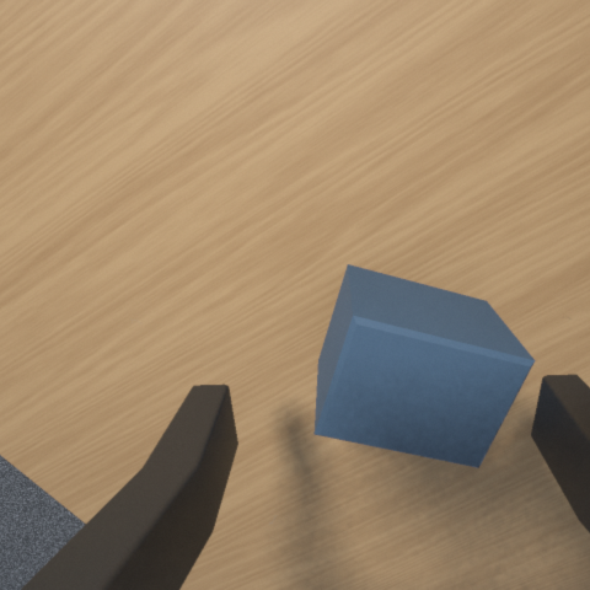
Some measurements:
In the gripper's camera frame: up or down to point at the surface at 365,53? Up.
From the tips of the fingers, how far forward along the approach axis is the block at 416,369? Approx. 0.7 centimetres.
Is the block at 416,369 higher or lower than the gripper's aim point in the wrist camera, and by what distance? Up 0.8 centimetres.
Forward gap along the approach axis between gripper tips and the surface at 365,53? Approx. 5.3 centimetres.
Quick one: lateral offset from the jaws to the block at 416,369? Right 0.9 centimetres.
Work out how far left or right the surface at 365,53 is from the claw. Left 0.4 centimetres.
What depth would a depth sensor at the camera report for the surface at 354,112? Approx. 13.1 centimetres.
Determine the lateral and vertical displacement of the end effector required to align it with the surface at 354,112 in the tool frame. Left 0.7 centimetres; up 7.0 centimetres.
